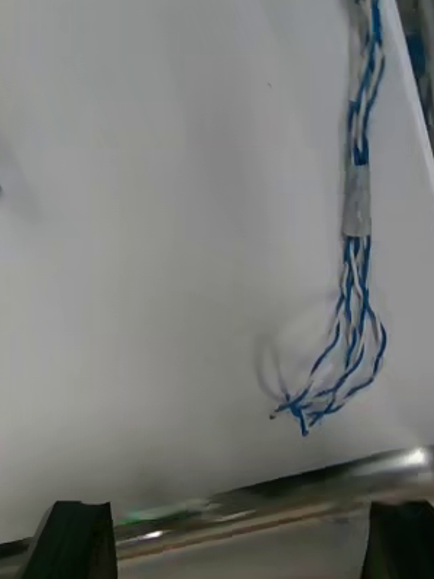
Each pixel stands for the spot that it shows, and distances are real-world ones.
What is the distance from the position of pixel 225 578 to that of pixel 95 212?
0.11 m

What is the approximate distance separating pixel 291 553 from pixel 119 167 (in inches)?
4.81

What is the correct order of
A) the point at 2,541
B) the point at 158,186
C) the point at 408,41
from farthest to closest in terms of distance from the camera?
the point at 2,541 > the point at 158,186 > the point at 408,41

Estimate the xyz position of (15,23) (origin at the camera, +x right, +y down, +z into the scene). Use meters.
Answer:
(-0.050, -0.065, 0.137)

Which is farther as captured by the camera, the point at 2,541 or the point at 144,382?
the point at 2,541

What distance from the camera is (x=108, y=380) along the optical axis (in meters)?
0.18

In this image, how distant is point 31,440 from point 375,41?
0.507 feet

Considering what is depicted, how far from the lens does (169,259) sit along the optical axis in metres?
0.16

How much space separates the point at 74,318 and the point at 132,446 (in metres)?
0.05

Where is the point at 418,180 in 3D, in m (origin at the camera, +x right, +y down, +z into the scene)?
(0.052, -0.028, 0.144)

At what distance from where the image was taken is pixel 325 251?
0.506ft

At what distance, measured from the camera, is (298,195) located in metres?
0.15

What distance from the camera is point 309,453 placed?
180mm

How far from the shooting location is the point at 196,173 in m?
0.15

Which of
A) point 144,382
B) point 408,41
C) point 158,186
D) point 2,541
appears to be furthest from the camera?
point 2,541

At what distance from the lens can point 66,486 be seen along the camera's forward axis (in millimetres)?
194

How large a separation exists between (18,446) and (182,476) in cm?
5.3

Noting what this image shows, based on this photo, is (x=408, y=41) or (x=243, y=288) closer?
(x=408, y=41)

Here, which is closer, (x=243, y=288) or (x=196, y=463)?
(x=243, y=288)

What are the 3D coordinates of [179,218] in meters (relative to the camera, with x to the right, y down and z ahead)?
(-0.010, -0.019, 0.154)

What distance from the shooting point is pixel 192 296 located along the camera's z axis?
16.3cm

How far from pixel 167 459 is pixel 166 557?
3.2 centimetres

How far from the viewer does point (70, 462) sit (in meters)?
0.19
